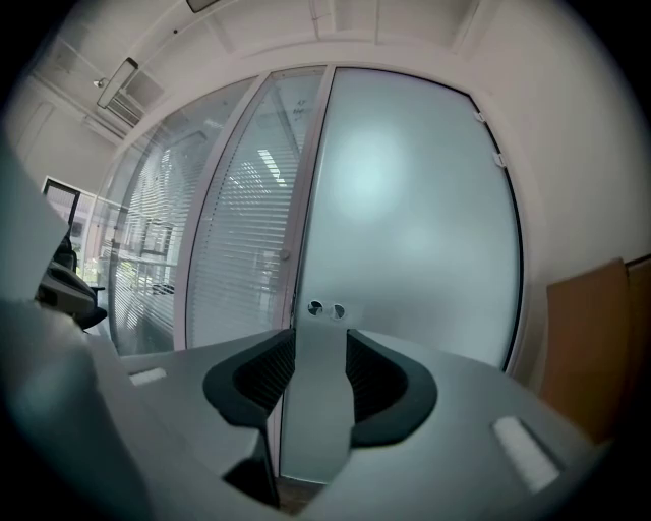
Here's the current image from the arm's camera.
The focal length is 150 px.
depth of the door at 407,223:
42.5 cm.
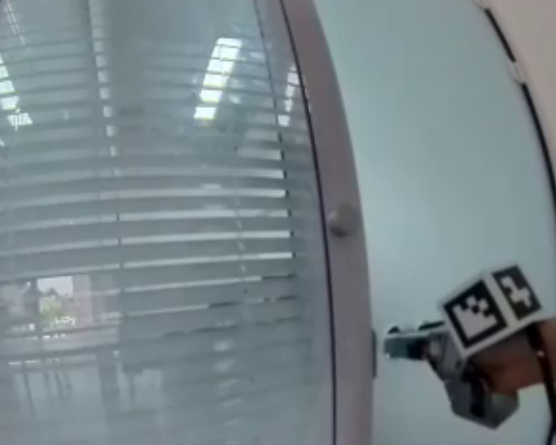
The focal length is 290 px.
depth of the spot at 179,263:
23.7 cm.
